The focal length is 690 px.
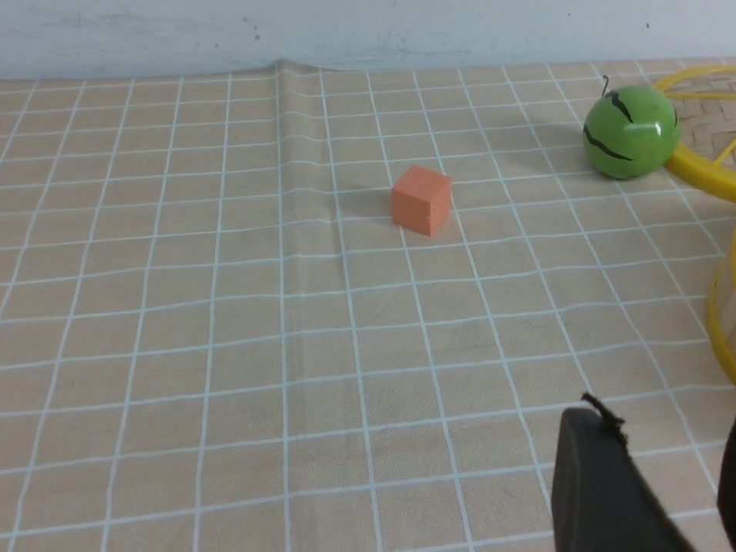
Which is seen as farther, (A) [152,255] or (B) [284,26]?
(B) [284,26]

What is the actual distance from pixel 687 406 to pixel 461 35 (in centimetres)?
44.4

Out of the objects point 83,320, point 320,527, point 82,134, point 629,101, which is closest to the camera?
point 320,527

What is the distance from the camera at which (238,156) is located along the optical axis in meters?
0.621

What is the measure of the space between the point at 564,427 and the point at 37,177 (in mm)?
592

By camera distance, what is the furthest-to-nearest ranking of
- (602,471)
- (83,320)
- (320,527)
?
(83,320)
(320,527)
(602,471)

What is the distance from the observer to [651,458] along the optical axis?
1.287 feet

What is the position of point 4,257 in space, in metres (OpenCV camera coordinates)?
(-0.270, -0.014, 0.531)

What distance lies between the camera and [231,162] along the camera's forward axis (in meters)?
0.613

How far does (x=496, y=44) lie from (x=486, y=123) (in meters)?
0.114

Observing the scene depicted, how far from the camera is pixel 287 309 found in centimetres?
48.4

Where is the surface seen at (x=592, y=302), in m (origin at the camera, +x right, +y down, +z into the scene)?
(0.158, 0.019, 0.481)

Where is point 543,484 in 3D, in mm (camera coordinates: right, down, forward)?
(98, 117, 383)

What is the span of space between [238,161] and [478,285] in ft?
0.821

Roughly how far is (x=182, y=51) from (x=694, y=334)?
1.792 ft

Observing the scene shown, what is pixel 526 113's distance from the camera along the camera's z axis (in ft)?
2.169

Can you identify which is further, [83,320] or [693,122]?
[693,122]

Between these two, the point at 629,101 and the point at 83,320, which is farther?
the point at 629,101

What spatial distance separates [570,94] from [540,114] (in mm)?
50

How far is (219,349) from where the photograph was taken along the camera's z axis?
46.0 centimetres

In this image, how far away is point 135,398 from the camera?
1.426ft

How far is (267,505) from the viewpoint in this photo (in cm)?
38.0

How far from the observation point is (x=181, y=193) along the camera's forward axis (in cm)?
58.2
